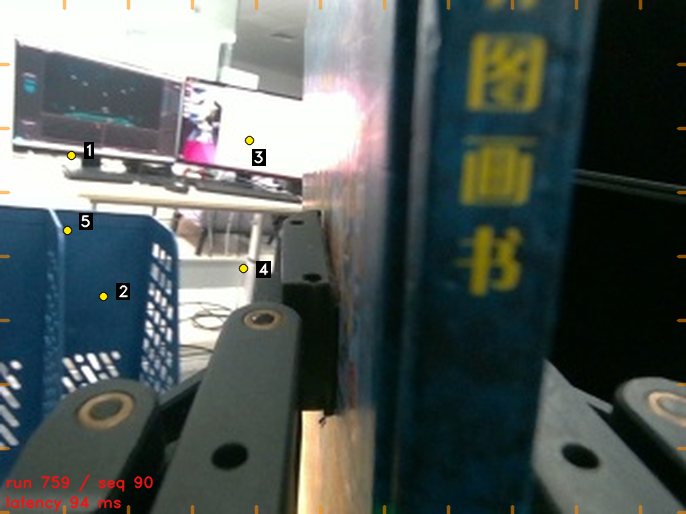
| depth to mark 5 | 0.38 meters |
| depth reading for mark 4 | 2.27 meters |
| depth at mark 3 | 2.05 meters |
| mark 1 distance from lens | 1.64 meters |
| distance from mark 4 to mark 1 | 0.92 meters |
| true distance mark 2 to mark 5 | 0.07 meters |
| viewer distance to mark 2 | 0.41 meters |
